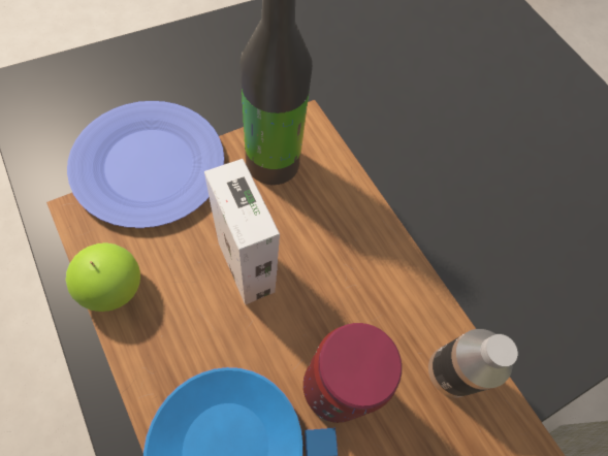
Guess how far the block seen at [320, 443] is from the lens. 47.8 cm
Find the distance between the box seen at [244, 229] and the camera. 41.7 cm
Report the depth value at the jar seen at [352, 372]. 39.1 cm
The plate seen at [144, 163] closer than 27 cm to the lens? nope
